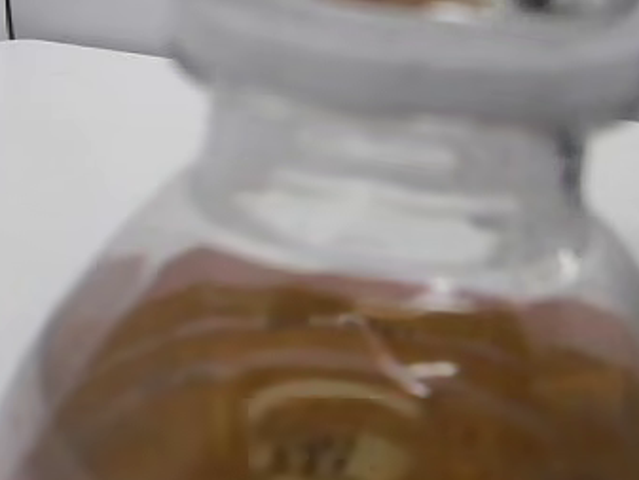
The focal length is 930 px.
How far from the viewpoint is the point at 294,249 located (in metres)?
0.427

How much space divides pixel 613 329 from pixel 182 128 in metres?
0.292

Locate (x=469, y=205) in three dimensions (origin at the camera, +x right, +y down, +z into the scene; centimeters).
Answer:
(7.7, -1.8, 47.9)

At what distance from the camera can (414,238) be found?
45.0cm

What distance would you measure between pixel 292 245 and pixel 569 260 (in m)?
0.131

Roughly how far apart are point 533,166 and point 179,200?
0.647ft

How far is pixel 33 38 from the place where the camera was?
71.7 centimetres

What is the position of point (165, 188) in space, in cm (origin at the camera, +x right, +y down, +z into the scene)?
(-8.0, -2.7, 48.4)

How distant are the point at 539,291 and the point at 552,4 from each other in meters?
0.245

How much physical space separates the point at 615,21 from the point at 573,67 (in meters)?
0.041

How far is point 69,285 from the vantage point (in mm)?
400

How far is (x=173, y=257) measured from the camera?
416mm

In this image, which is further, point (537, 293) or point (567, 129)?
point (567, 129)

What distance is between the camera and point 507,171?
0.508 metres

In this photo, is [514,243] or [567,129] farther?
[567,129]

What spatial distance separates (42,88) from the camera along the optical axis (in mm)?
623

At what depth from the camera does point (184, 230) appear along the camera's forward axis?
0.439 m

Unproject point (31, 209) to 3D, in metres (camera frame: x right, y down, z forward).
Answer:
(-0.144, -0.015, 0.464)

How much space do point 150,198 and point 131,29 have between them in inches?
10.39

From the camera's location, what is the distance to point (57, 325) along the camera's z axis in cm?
37.3
